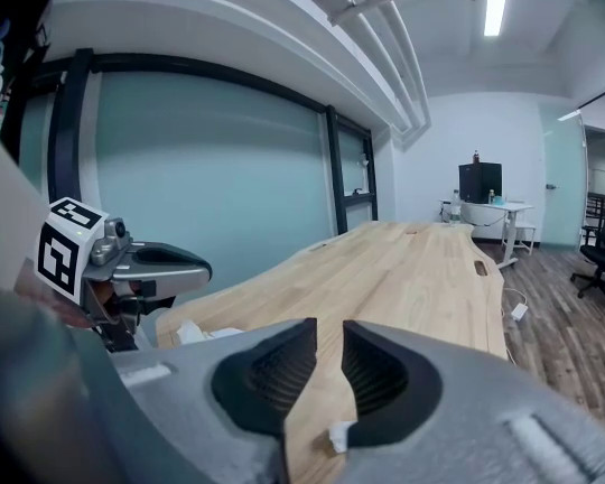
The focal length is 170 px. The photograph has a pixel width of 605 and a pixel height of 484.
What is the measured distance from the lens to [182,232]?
0.74 m

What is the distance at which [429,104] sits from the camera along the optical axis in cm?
182.7

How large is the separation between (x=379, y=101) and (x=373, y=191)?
1.10m

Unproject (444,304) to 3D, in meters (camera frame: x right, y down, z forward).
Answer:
(0.310, 0.143, 0.287)

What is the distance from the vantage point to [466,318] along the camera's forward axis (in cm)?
22.7

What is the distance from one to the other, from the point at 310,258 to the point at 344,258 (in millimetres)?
143

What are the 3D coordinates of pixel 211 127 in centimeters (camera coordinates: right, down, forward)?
(-49.6, -59.3, 75.0)

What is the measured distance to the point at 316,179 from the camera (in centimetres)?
136.2

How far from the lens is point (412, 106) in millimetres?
1477

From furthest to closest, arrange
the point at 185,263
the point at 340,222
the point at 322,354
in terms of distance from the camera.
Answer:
the point at 340,222, the point at 322,354, the point at 185,263

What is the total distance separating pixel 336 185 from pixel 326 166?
19.7 centimetres

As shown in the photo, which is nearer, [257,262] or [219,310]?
[219,310]

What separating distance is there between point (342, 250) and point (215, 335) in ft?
1.96

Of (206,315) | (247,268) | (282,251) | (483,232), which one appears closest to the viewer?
(206,315)

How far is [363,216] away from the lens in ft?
6.66

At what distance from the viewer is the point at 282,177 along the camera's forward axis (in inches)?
44.23

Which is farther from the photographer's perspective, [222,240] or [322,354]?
[222,240]

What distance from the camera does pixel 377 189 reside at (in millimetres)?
2021

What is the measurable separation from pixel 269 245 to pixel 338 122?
4.233ft

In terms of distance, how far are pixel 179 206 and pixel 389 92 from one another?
2.26m

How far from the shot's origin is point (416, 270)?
45.2 centimetres

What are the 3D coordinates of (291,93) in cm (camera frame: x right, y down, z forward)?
(-10.9, -106.1, 98.7)
